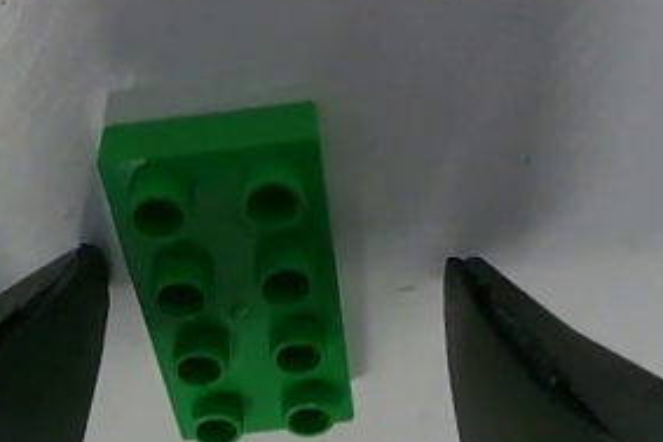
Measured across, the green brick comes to 31 millimetres.
